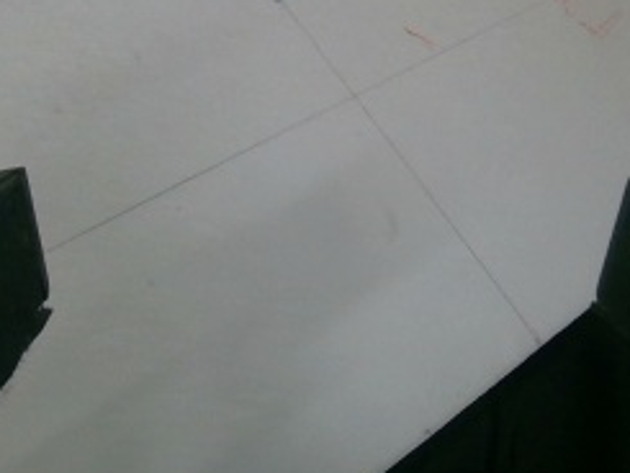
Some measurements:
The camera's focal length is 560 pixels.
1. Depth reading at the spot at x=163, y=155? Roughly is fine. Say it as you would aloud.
Eighteen centimetres.
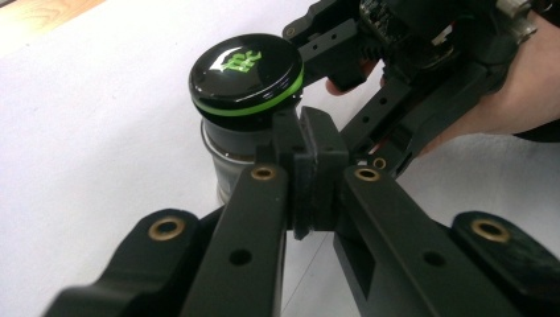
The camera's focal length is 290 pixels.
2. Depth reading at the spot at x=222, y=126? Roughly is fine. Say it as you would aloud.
Ten centimetres.
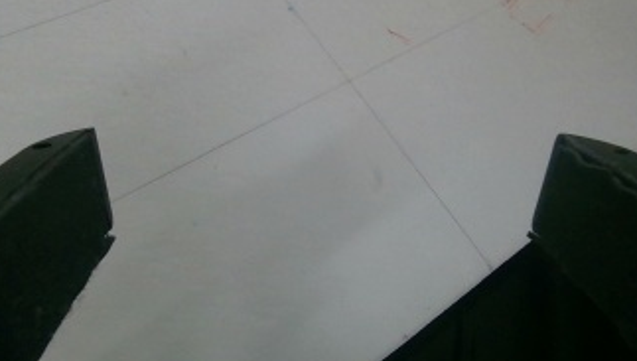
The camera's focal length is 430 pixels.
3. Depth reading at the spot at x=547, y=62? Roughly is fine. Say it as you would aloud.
Twenty-four centimetres.
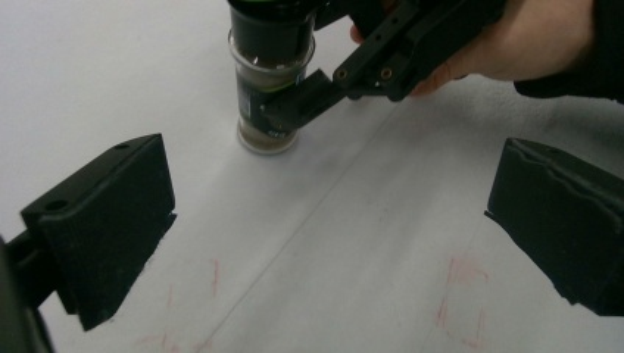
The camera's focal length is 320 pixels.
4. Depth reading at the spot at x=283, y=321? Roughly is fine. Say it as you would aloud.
Seventeen centimetres.
